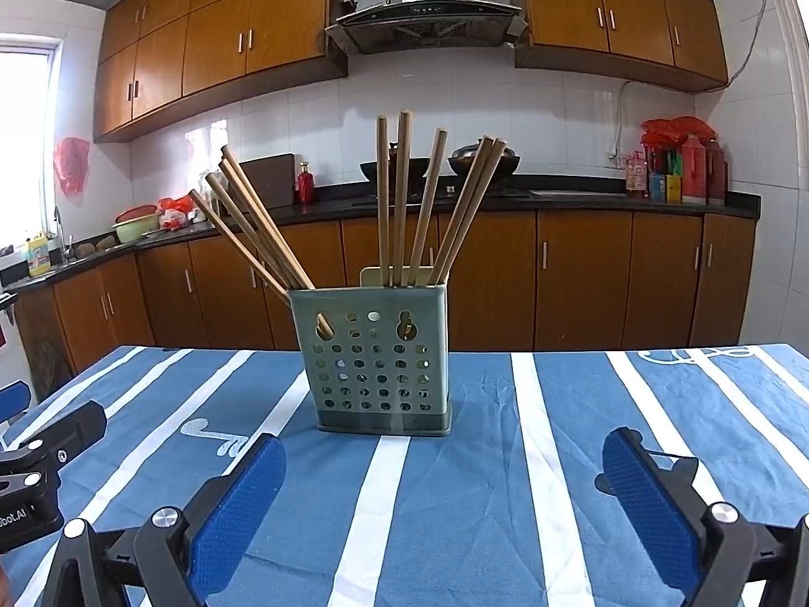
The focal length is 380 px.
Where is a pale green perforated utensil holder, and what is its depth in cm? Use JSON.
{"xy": [378, 376], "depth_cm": 32.3}
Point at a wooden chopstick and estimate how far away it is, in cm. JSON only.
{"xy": [413, 261], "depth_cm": 27.5}
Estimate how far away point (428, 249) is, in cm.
143.3
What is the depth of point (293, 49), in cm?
128.3
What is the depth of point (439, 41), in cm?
151.3
